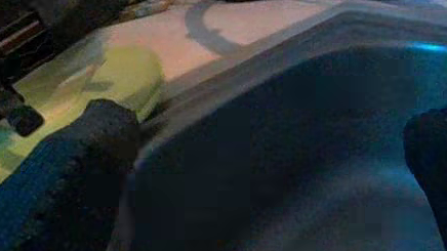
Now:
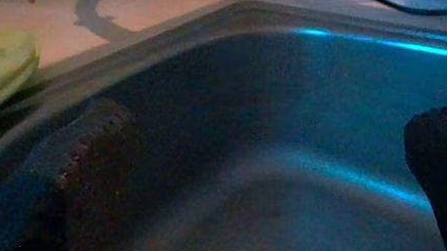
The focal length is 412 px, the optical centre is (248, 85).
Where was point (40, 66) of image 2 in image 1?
[165, 83]
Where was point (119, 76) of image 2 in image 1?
[234, 93]
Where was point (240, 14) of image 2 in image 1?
[345, 27]
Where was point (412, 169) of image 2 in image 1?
on the gripper
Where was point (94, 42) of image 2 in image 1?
[208, 58]
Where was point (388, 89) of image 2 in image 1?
out of view
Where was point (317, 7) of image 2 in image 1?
[426, 19]
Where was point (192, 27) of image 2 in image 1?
[298, 41]
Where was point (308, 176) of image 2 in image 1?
[412, 193]
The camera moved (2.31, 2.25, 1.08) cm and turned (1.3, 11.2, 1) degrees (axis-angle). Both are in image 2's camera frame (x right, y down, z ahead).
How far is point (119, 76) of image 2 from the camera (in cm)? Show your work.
In image 1: (234, 93)
Lens distortion: small
Corrected for the turn = (234, 93) rotated by (-1.3, -11.2, -1) degrees = (152, 104)
Shift in x = 152 − 119 = 33 px
Pixels from centre = 152 − 248 = -96 px
Depth = (focal length × move right − pixels from centre × move ahead) / shift = (412 × 2.31 − (-96) × 1.08) / 33 = (951.72 − (-103.68)) / 33 = 1055.4 / 33 = 32.0 cm
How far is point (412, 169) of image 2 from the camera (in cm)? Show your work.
In image 1: it moves with the camera, so can't triangulate
Depth ≈ 10.1 cm
